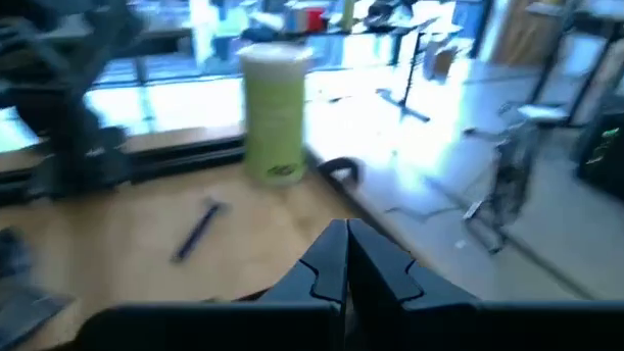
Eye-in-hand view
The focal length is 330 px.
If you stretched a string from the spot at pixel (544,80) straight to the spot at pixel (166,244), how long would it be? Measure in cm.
372.3 cm
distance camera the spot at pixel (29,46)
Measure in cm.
30.4 cm
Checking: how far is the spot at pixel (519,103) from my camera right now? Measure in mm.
3319 mm
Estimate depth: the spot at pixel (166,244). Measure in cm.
43.7 cm
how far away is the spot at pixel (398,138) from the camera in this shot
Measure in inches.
105.9 in
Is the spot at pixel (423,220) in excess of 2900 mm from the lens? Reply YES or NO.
NO
